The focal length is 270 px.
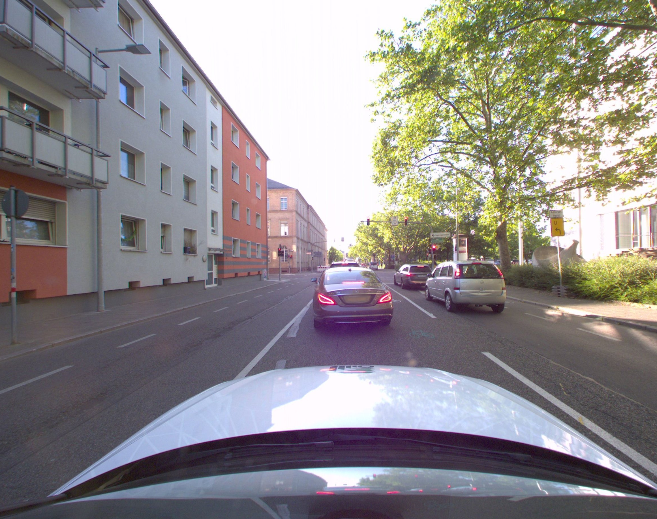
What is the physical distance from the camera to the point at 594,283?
9021 mm

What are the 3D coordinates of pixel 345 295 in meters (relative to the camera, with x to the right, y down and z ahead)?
(0.37, 0.75, 5.76)

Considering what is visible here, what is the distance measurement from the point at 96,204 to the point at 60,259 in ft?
7.17

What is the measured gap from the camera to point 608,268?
9.25 metres

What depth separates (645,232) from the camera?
1943 cm

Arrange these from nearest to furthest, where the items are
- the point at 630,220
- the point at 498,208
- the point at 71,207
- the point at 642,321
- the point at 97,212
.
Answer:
1. the point at 642,321
2. the point at 71,207
3. the point at 97,212
4. the point at 498,208
5. the point at 630,220

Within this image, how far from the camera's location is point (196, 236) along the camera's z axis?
51.5 feet

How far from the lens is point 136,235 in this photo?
12.0m

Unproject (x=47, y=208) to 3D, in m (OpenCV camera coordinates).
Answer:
(-7.86, -1.40, 8.31)

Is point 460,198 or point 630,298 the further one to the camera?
point 460,198

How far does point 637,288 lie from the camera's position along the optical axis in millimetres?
7934

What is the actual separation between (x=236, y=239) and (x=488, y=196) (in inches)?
688

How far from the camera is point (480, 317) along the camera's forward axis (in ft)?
23.9

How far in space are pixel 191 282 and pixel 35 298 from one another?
24.7 ft

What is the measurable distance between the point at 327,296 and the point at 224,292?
11.5 metres

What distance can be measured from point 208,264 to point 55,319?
9.33 metres

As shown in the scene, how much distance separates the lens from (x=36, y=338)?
6421 mm

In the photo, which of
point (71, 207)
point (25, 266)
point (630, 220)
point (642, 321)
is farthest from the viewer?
point (630, 220)

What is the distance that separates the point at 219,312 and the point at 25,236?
17.8 feet

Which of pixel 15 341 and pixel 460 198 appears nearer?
pixel 15 341

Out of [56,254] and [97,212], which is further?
[97,212]

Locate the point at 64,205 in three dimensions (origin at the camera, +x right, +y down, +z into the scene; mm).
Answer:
(-7922, -1596, 8878)

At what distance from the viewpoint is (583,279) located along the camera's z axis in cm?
985
